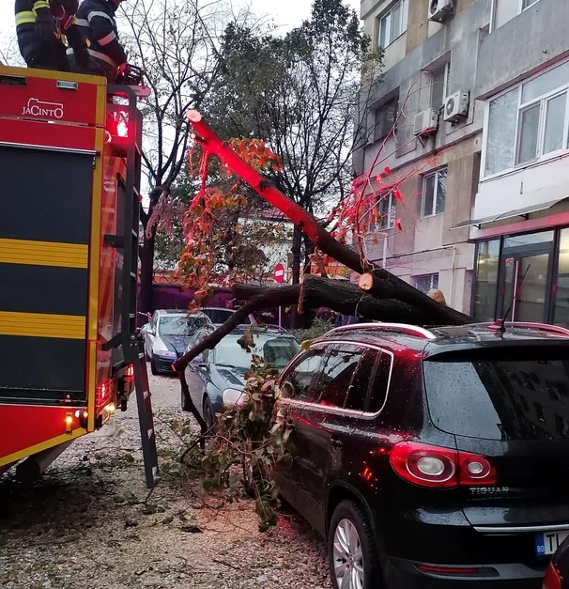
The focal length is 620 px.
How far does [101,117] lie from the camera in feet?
15.5

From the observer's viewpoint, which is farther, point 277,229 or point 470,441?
point 277,229

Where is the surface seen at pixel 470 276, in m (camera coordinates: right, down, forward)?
(4.55, -0.44, 15.11)

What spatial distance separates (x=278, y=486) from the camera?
5144 mm

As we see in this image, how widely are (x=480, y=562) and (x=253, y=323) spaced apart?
5.12 m

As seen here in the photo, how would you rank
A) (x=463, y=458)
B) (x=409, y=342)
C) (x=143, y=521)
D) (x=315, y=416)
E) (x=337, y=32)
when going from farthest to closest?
1. (x=337, y=32)
2. (x=143, y=521)
3. (x=315, y=416)
4. (x=409, y=342)
5. (x=463, y=458)

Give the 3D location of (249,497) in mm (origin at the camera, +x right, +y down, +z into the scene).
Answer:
(-336, 1941, 6003)

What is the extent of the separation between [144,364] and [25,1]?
10.5ft

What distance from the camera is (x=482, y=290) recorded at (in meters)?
13.2

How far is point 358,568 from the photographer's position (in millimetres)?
3576

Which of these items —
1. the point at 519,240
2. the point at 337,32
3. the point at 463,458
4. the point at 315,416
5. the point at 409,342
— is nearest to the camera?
the point at 463,458

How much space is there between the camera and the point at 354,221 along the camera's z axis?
6.97 m

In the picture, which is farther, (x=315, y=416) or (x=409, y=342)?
(x=315, y=416)

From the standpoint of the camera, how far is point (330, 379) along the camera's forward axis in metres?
4.51

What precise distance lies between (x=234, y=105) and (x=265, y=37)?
8.16 feet

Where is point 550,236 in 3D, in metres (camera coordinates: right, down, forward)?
(4.73, -1.03, 10.95)

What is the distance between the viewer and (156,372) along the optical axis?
608 inches

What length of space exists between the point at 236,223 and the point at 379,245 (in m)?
12.4

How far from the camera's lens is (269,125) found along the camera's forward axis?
58.0 ft

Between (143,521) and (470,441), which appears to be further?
(143,521)

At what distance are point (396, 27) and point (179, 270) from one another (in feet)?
53.2

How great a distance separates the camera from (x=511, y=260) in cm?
1214

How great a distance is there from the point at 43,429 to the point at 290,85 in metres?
14.6
